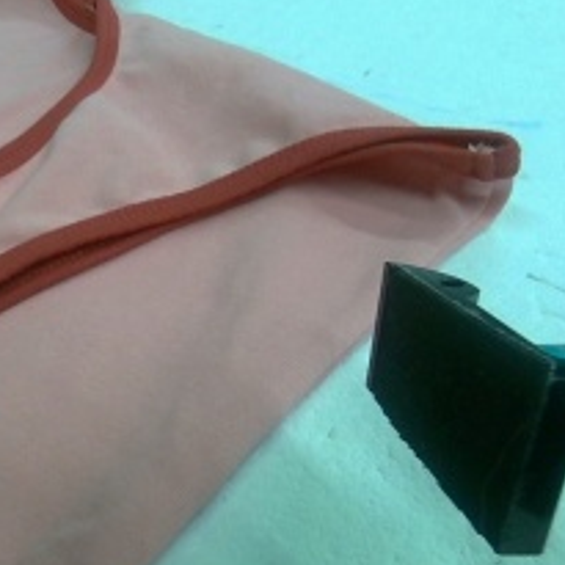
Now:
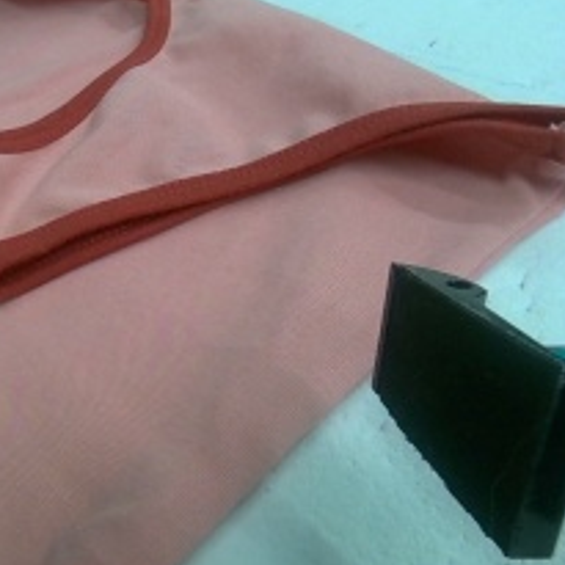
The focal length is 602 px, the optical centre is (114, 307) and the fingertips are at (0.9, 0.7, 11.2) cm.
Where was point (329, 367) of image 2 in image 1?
[278, 379]
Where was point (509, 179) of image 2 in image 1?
[438, 197]
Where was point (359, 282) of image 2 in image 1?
[304, 298]
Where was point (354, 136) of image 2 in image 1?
[295, 160]
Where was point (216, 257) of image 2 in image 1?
[170, 278]
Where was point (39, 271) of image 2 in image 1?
[0, 297]
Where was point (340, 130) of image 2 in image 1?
[282, 155]
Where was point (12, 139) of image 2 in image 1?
out of view
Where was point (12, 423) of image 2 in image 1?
out of view
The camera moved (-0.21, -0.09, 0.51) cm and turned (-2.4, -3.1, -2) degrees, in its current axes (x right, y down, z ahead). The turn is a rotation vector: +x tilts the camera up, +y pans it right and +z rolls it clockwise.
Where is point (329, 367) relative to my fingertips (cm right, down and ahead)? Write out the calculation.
Match in image 1: (278, 379)
Lens distortion: small
Without the rotation = (278, 379) rotated by (2.4, 3.1, 2) degrees = (311, 361)
Parallax in x = 311 - 329 = -18 px
Pixels from centre = 311 - 114 = 197 px
Depth = (focal length · move right - pixels from centre · move ahead) / parallax = (602 · (-0.21) - 197 · 0.51) / (-18) = (-126.42 - 100.47) / (-18) = -226.89 / (-18) = 12.6 cm
Right of the camera = (x - centre x) · depth / focal length = (329 - 114) · 12.6 / 602 = 4.5 cm
Down from the camera = (y - centre y) · depth / focal length = (367 - 307) · 12.6 / 602 = 1.3 cm
From the fingertips = (right, down, depth) - fingertips = (4.5, 1.3, 12.6) - (0.9, 0.7, 11.2) = (3.6, 0.6, 1.4) cm
Between the fingers? maybe
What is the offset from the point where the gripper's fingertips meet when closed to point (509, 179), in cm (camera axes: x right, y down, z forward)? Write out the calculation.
Match in image 1: (438, 197)
Lens distortion: small
Without the rotation = (438, 197) rotated by (2.4, 3.1, 2) degrees = (489, 179)
Parallax in x = 489 - 509 = -20 px
Pixels from centre = 489 - 114 = 375 px
Depth = (focal length · move right - pixels from centre · move ahead) / parallax = (602 · (-0.21) - 375 · 0.51) / (-20) = (-126.42 - 191.25) / (-20) = -317.67 / (-20) = 15.9 cm
Right of the camera = (x - centre x) · depth / focal length = (509 - 114) · 15.9 / 602 = 10.4 cm
Down from the camera = (y - centre y) · depth / focal length = (179 - 307) · 15.9 / 602 = -3.4 cm
From the fingertips = (right, down, depth) - fingertips = (10.4, -3.4, 15.9) - (0.9, 0.7, 11.2) = (9.5, -4.1, 4.7) cm
Between the fingers? no
